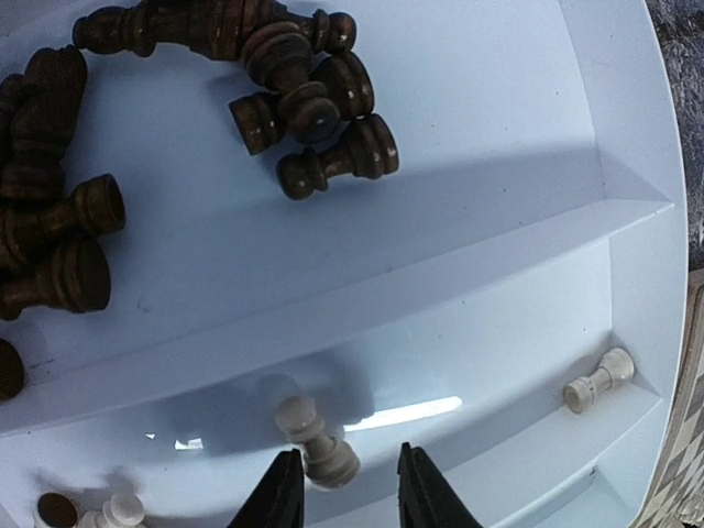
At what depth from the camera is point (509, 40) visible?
10.0cm

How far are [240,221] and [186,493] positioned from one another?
3.38 inches

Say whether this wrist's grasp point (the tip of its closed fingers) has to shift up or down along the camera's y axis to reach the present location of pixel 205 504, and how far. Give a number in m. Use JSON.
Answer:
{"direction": "down", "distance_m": 0.023}

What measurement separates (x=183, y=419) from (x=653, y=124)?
0.173m

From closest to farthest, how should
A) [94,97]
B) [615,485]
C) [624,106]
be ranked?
[94,97] < [624,106] < [615,485]

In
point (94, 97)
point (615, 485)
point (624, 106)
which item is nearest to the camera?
point (94, 97)

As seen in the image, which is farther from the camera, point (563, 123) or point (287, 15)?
point (563, 123)

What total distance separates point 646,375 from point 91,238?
196 millimetres

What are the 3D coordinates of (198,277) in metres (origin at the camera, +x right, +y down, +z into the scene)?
(-0.036, 0.003, 0.089)

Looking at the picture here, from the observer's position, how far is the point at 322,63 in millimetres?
78

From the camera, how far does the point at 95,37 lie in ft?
0.210

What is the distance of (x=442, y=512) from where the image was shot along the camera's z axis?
60 mm

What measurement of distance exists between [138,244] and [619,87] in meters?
0.158

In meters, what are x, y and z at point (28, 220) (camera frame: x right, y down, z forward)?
(-0.071, -0.010, 0.064)

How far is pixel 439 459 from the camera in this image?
119mm

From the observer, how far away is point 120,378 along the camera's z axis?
0.073 meters

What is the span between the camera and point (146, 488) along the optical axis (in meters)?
0.093

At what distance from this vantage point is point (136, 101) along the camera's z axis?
0.254 ft

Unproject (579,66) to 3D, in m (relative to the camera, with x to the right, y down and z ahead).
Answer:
(0.088, -0.074, 0.108)

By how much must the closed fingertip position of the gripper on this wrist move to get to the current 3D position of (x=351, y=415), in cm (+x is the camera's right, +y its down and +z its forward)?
(0.0, -1.0, 1.4)

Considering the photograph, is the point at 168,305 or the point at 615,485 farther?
the point at 615,485

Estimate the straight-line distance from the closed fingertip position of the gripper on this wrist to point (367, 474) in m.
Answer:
0.026

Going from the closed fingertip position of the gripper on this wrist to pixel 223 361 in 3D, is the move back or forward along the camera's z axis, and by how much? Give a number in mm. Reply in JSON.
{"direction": "back", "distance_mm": 20}

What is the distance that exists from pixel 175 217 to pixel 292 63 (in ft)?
0.148

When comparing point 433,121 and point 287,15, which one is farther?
point 433,121

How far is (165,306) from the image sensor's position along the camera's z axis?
8.8 centimetres

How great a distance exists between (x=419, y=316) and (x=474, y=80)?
7.2 cm
